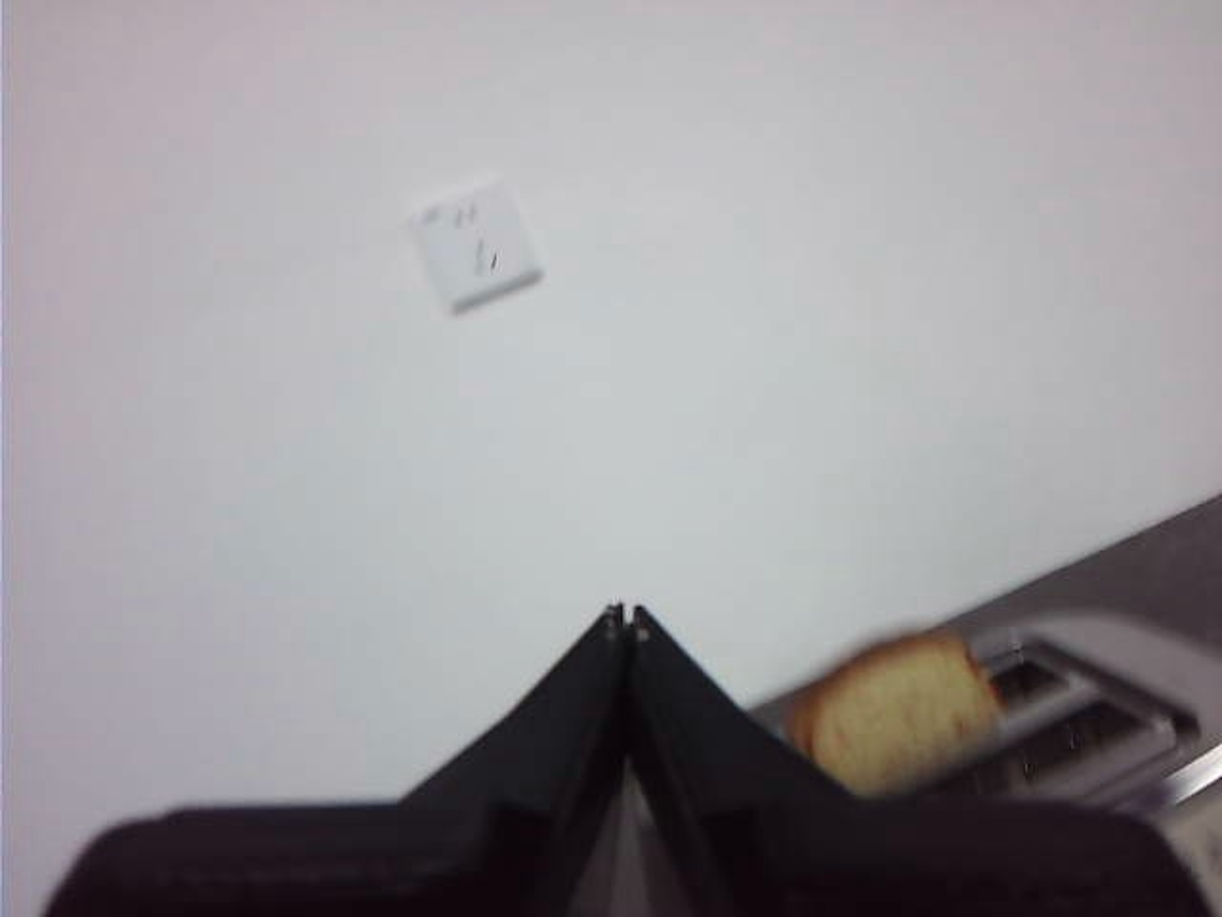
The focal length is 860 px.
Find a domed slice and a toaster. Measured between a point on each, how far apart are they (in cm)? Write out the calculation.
Domed slice: at (896, 713), depth ≈ 41.9 cm
Toaster: at (1117, 698), depth ≈ 39.0 cm
Offset in the image plane ≈ 9.1 cm
Depth offset = 41.9 - 39.0 = 2.9 cm
Distance = √(offset in the image plane² + depth offset²) = √(9.1² + 2.9²) = 9.6 cm
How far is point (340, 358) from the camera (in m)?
0.730
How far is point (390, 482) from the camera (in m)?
0.742
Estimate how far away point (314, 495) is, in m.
0.728
